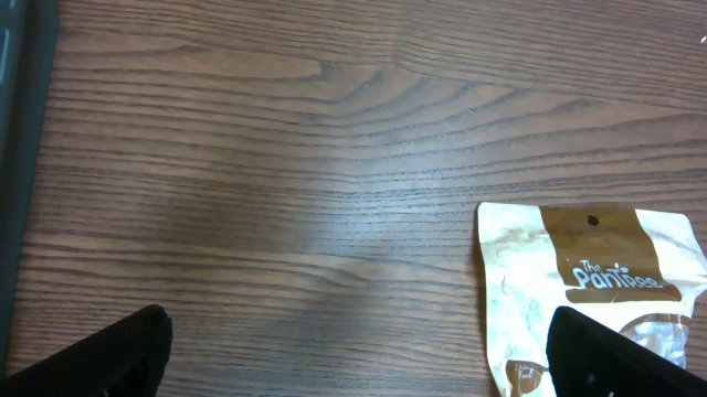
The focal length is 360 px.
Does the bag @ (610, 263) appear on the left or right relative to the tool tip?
right

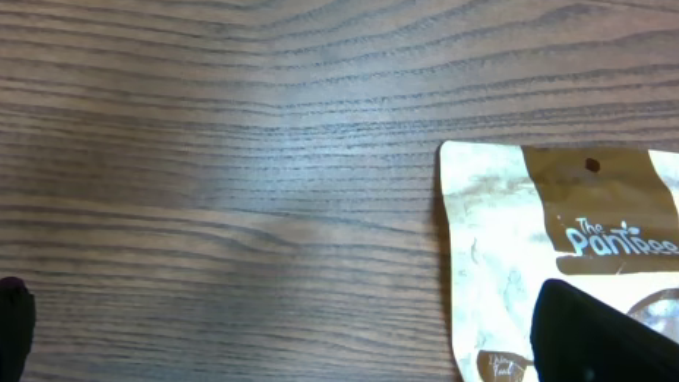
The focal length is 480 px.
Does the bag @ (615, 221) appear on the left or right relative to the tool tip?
right

